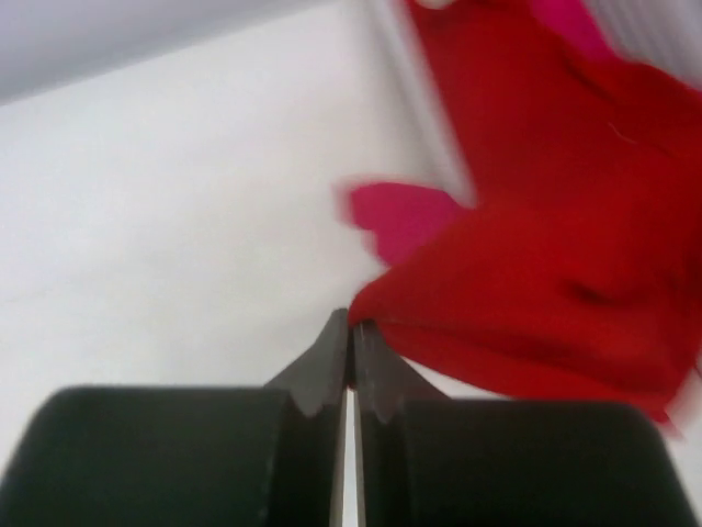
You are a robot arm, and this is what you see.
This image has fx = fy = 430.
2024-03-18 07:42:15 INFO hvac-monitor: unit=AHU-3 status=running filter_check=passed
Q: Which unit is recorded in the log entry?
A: AHU-3
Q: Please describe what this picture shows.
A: A dark two-fingered gripper holds the edge of a piece of red fabric above a white surface, with some magenta-pink material visible nearby.
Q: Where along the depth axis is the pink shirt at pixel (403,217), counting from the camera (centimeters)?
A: Approximately 46.1 cm
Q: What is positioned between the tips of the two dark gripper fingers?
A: A corner of red fabric
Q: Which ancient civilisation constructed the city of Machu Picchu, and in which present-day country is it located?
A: The Inca civilisation constructed Machu Picchu, which is located in present-day Peru.
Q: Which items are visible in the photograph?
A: Red fabric, magenta-pink material, a white surface and two dark gripper fingers are visible.
